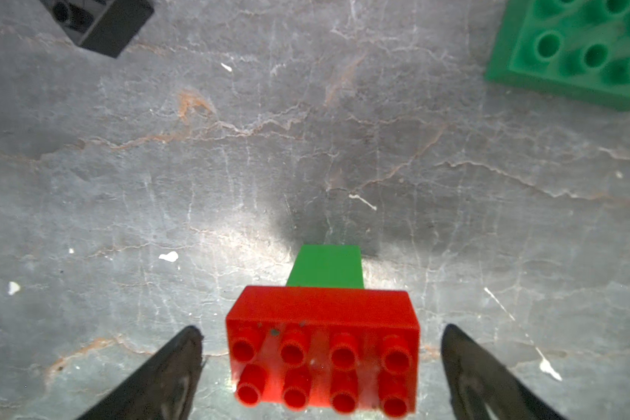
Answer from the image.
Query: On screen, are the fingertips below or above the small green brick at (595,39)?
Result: below
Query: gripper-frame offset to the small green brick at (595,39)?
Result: 9.5 cm to the right, then 9.3 cm up, then 4.0 cm forward
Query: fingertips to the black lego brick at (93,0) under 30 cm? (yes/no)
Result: yes
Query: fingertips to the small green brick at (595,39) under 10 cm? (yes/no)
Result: no
